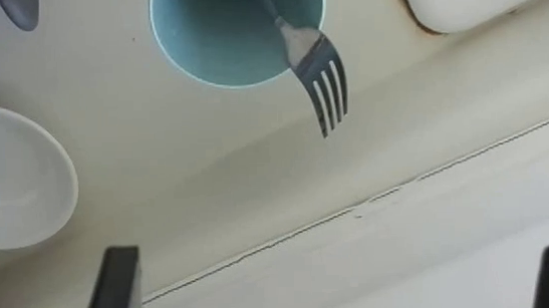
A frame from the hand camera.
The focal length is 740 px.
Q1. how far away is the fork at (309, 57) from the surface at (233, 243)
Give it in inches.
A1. About 7.4 inches.

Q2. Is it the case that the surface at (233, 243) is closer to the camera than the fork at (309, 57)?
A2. no

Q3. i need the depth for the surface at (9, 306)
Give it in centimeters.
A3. I'd estimate 57.3 centimeters.

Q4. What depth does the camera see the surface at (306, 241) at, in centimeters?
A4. Depth: 49.8 centimeters.

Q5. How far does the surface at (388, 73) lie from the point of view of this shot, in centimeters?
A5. It's 53.2 centimeters away.

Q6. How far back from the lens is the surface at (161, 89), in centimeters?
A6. It's about 52.6 centimeters away.

